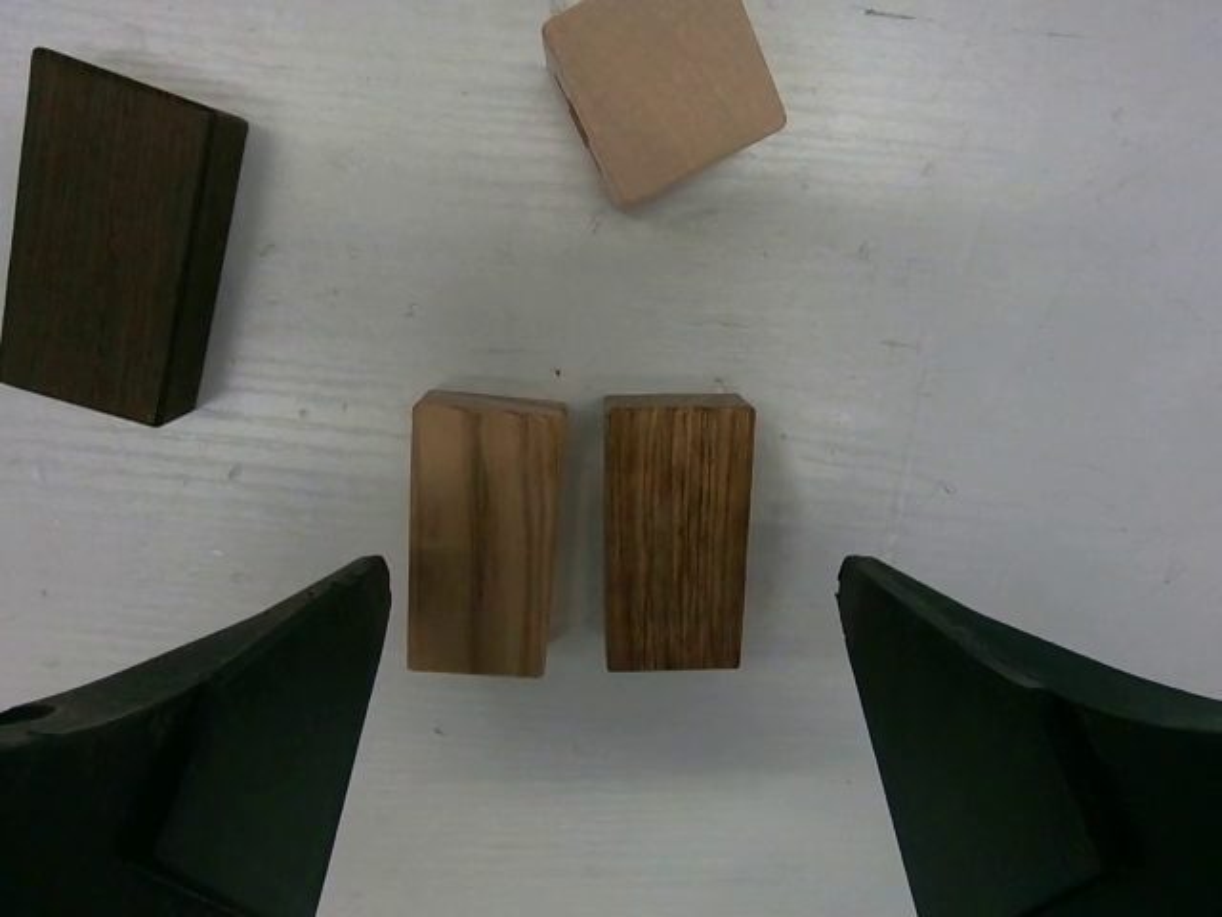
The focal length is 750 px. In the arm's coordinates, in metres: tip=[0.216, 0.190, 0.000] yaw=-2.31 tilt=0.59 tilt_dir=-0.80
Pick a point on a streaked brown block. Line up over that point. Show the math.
Streaked brown block: pixel (678, 533)
Where the gripper would land: (618, 552)
Offset right in the image ≈ 0.012 m
Offset up in the image ≈ 0.004 m
Image right, in the arm's axes = (cos(yaw), sin(yaw)) = (cos(-2.31), sin(-2.31)) = (-0.674, -0.739)
Image up, in the arm's axes = (-sin(yaw), cos(yaw)) = (0.739, -0.674)
Move = offset right × image right + offset up × image up = 0.012 × (-0.674, -0.739) + 0.004 × (0.739, -0.674) = (-0.005, -0.012) m
Target = tip + move = (0.216, 0.190) + (-0.005, -0.012) = (0.211, 0.178) m
Length of the move = √((-0.005)² + (-0.012)²) = 0.013 m
Already lined up (within 0.02 m)? 0.013 < 0.02, so yes
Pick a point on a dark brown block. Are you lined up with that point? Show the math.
Dark brown block: pixel (117, 234)
Where the gripper would land: (618, 552)
Offset right in the image ≈ -0.087 m
Offset up in the image ≈ 0.063 m
Image right, in the arm's axes = (cos(yaw), sin(yaw)) = (cos(-2.31), sin(-2.31)) = (-0.674, -0.739)
Image up, in the arm's axes = (-sin(yaw), cos(yaw)) = (0.739, -0.674)
Move = offset right × image right + offset up × image up = -0.087 × (-0.674, -0.739) + 0.063 × (0.739, -0.674) = (0.105, 0.022) m
Target = tip + move = (0.216, 0.190) + (0.105, 0.022) = (0.321, 0.212) m
Length of the move = √(0.105² + 0.022²) = 0.107 m
Lined up (within 0.02 m)? 0.107 ≥ 0.02, so no
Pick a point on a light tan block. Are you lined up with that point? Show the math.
Light tan block: pixel (485, 533)
Where the gripper would land: (618, 552)
Offset right in the image ≈ -0.027 m
Offset up in the image ≈ 0.005 m
Image right, in the arm's axes = (cos(yaw), sin(yaw)) = (cos(-2.31), sin(-2.31)) = (-0.674, -0.739)
Image up, in the arm's axes = (-sin(yaw), cos(yaw)) = (0.739, -0.674)
Move = offset right × image right + offset up × image up = -0.027 × (-0.674, -0.739) + 0.005 × (0.739, -0.674) = (0.022, 0.017) m
Target = tip + move = (0.216, 0.190) + (0.022, 0.017) = (0.238, 0.207) m
Length of the move = √(0.022² + 0.017²) = 0.028 m
Lined up (within 0.02 m)? 0.028 ≥ 0.02, so no
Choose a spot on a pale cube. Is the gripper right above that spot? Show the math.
Pale cube: pixel (661, 98)
Where the gripper would land: (618, 552)
Offset right in the image ≈ 0.007 m
Offset up in the image ≈ 0.082 m
Image right, in the arm's axes = (cos(yaw), sin(yaw)) = (cos(-2.31), sin(-2.31)) = (-0.674, -0.739)
Image up, in the arm's axes = (-sin(yaw), cos(yaw)) = (0.739, -0.674)
Move = offset right × image right + offset up × image up = 0.007 × (-0.674, -0.739) + 0.082 × (0.739, -0.674) = (0.056, -0.060) m
Target = tip + move = (0.216, 0.190) + (0.056, -0.060) = (0.272, 0.130) m
Length of the move = √(0.056² + (-0.060)²) = 0.082 m
Lined up (within 0.02 m)? 0.082 ≥ 0.02, so no
